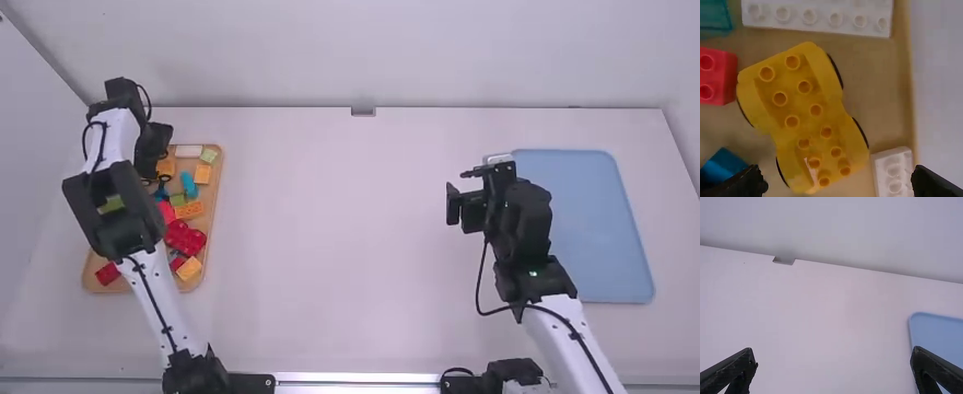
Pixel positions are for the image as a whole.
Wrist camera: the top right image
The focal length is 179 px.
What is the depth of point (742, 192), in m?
0.078
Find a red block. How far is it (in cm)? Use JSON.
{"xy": [713, 75], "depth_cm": 10.1}
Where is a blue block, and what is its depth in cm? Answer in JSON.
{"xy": [723, 168], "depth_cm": 11.5}
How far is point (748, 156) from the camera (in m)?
0.135
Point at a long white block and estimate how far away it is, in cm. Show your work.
Pixel: (817, 16)
Edge pixels: (742, 19), (891, 19)
Span in pixels = 891 - 742 = 149 px
Real span ≈ 9.8 cm
Distance from the camera = focal length × real span / span in pixels = 179 × 9.8 / 149 = 11.8 cm
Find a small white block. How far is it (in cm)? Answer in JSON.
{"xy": [894, 182], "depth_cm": 15.2}
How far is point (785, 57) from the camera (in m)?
0.105
